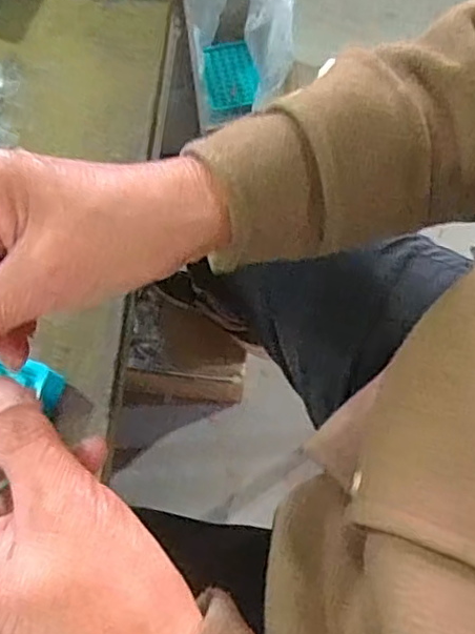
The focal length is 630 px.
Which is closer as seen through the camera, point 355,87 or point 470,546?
point 470,546

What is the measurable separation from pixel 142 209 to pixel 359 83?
11.1 centimetres

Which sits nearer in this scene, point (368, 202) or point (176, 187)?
point (176, 187)

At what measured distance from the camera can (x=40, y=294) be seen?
0.751ft

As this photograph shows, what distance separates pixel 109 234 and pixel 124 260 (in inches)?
0.45

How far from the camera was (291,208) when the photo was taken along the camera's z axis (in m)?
0.269

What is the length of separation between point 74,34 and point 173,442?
738mm

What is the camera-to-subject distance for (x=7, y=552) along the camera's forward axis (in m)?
0.206

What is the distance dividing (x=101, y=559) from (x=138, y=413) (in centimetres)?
87.6

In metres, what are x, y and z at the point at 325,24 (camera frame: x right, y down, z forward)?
(0.194, -0.644, 1.347)

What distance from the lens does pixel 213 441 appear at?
3.521ft

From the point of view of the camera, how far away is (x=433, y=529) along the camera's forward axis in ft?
0.752

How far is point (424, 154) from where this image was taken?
27.3 centimetres

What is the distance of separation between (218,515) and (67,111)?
0.736m

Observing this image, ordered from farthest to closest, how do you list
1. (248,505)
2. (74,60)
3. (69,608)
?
(248,505), (74,60), (69,608)

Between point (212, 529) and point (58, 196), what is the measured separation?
426 millimetres

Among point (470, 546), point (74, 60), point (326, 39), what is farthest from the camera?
point (326, 39)

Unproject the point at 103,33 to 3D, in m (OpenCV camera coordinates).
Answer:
(-0.102, -0.217, 0.466)

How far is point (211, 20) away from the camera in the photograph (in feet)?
3.267

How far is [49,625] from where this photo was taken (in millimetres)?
201

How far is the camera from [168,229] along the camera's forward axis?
24.2 centimetres

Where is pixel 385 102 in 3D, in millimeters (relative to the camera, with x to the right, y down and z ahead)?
(63, -91, 262)
